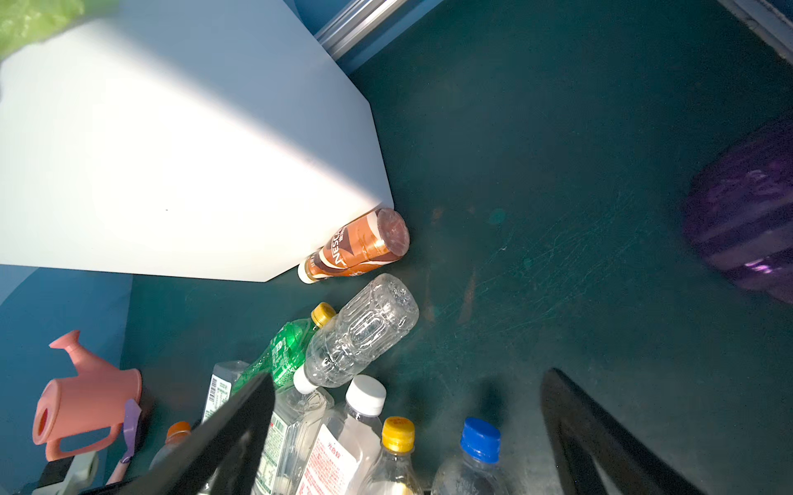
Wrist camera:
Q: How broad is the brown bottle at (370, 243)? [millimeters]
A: 54
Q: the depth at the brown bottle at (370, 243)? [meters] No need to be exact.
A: 0.29
